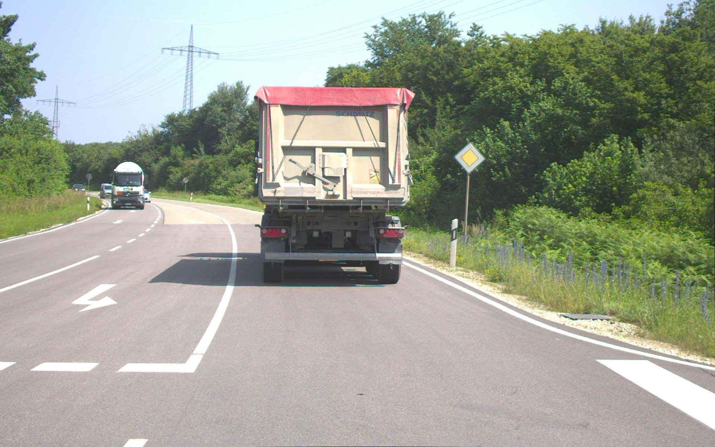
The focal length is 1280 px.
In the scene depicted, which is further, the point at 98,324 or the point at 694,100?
the point at 694,100

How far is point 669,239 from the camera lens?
25.0 meters

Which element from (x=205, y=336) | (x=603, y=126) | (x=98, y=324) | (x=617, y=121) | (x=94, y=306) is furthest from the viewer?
(x=603, y=126)

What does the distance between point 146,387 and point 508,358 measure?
155 inches

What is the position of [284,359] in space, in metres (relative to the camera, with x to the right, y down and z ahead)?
(-0.69, 1.35, 12.38)

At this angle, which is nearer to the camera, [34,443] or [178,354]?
[34,443]

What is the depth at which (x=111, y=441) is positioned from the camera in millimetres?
8178

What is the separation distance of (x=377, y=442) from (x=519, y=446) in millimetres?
918

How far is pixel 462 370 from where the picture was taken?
11771mm

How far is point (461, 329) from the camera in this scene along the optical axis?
1523cm

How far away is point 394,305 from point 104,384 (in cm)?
851

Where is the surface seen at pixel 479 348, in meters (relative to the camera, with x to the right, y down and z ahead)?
(1.32, 1.36, 13.52)

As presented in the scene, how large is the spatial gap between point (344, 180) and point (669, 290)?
5.43 m

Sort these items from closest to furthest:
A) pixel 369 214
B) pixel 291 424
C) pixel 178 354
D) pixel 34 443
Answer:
pixel 34 443
pixel 291 424
pixel 178 354
pixel 369 214

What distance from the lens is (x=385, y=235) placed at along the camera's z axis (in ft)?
70.2

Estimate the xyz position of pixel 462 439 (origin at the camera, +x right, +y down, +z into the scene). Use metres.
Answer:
(0.70, 1.43, 8.34)

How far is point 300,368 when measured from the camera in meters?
11.8

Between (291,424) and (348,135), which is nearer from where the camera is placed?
(291,424)

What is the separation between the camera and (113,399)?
9.80m

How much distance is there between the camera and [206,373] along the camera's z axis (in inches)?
447

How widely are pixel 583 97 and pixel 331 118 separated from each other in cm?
2885

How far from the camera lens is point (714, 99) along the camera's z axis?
46.6m

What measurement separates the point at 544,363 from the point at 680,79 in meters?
35.8
